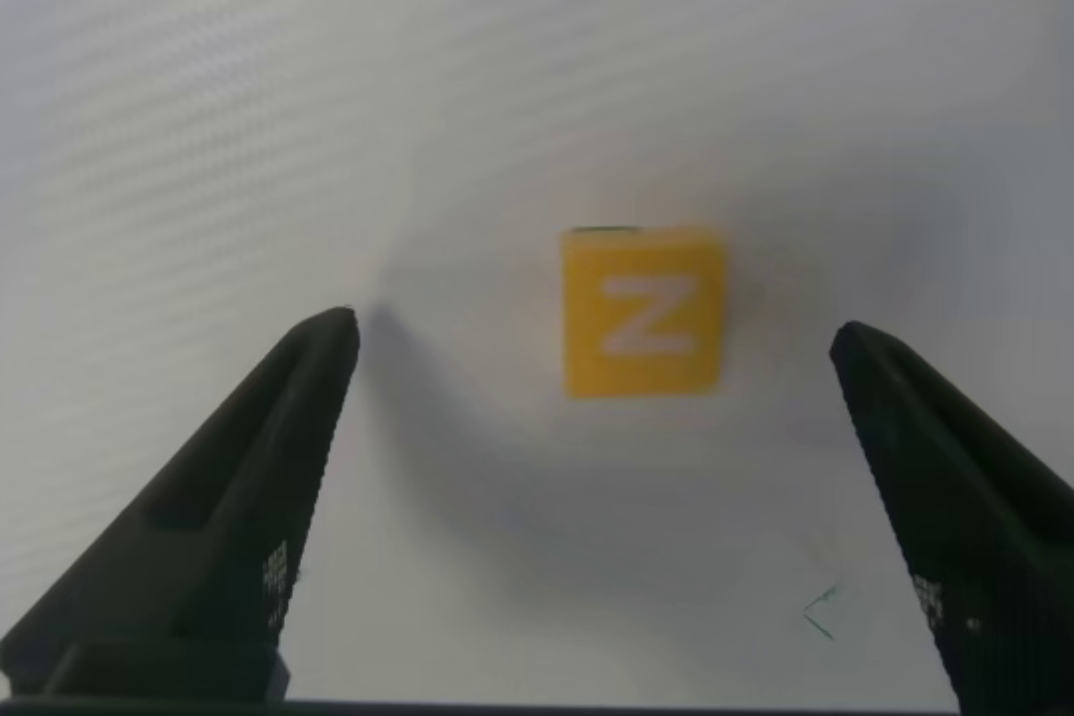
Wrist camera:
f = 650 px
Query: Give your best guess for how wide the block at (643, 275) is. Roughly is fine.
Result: Roughly 3 cm
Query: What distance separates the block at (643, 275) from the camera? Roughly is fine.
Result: Roughly 12 cm
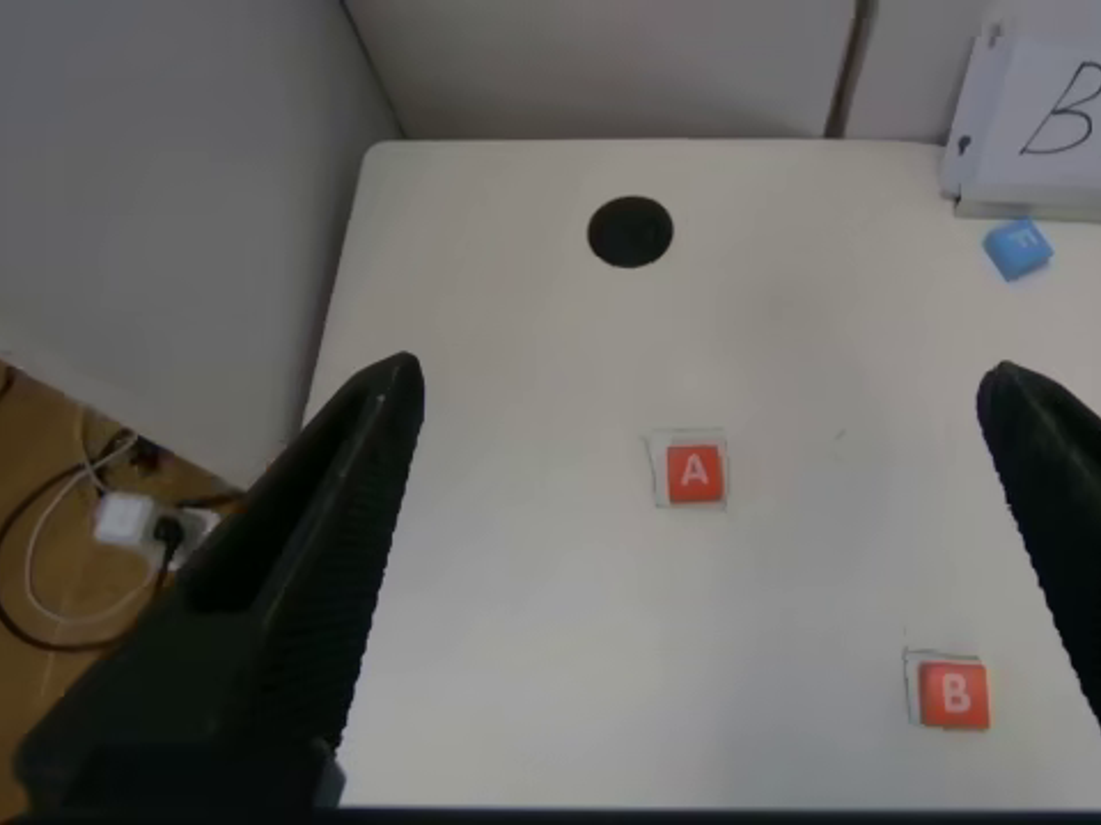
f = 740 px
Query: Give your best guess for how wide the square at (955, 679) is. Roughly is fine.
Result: Roughly 3 cm
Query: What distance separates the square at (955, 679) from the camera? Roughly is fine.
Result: Roughly 37 cm
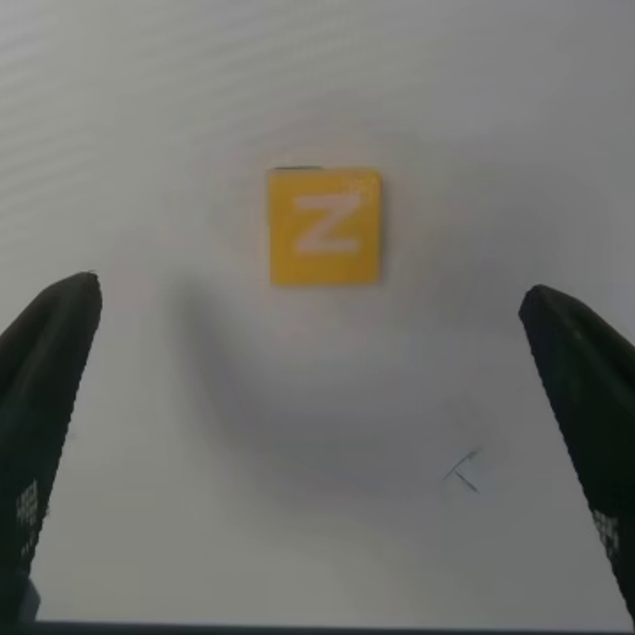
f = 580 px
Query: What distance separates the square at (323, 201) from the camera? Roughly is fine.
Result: Roughly 15 cm
